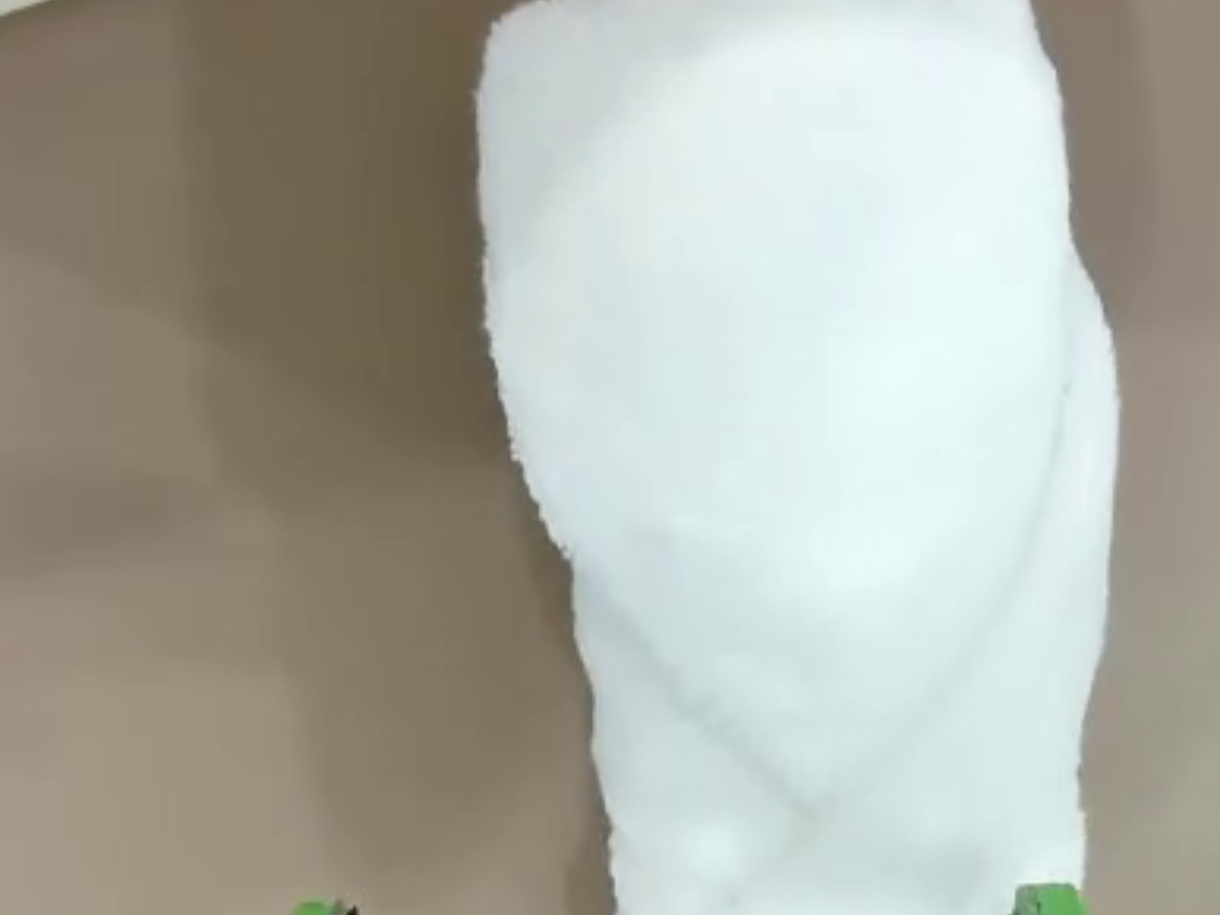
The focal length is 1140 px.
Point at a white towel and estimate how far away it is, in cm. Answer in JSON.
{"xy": [814, 623], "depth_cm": 13.7}
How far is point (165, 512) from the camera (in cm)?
17.9
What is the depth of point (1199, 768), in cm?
25.3
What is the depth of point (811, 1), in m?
0.12
